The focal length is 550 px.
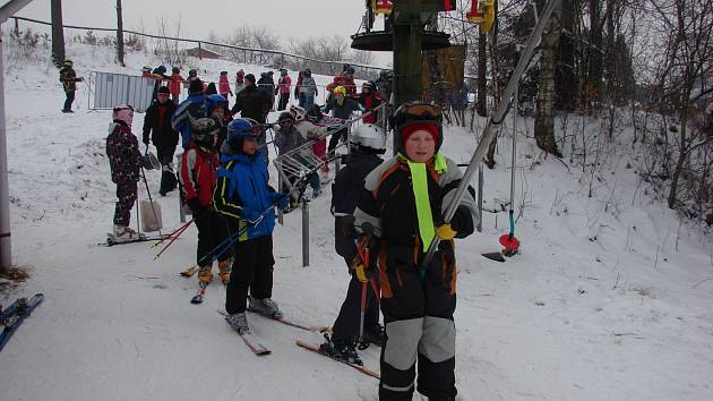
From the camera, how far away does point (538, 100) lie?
12.7m

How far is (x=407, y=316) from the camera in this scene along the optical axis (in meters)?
3.12

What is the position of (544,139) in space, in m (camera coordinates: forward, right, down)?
(12.62, 4.30, -1.38)

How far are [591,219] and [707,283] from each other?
2546mm

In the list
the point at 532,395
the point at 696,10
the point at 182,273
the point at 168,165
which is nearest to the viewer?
the point at 532,395

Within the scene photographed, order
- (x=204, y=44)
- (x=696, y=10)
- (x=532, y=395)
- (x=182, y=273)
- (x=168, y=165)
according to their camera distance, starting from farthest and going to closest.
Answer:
1. (x=204, y=44)
2. (x=696, y=10)
3. (x=168, y=165)
4. (x=182, y=273)
5. (x=532, y=395)

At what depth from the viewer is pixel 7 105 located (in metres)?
16.0

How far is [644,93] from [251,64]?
21.7 meters

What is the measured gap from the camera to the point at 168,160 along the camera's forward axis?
984 cm

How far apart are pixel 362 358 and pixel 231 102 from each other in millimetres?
17617

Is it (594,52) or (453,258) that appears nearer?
(453,258)

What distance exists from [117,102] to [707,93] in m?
15.9

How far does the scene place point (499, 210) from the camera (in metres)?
10.2

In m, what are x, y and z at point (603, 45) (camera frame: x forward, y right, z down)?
(15.49, 6.93, -4.33)

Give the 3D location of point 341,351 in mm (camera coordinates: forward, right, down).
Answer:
(4301, -119, 1175)

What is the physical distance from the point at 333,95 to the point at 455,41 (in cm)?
359

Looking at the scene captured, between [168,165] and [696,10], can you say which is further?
[696,10]

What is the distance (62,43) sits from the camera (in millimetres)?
22438

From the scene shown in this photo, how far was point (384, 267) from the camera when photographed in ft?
10.6

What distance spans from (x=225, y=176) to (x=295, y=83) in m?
21.4

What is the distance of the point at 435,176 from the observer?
318cm

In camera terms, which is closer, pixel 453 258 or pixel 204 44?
pixel 453 258

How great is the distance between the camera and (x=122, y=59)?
25.7 m
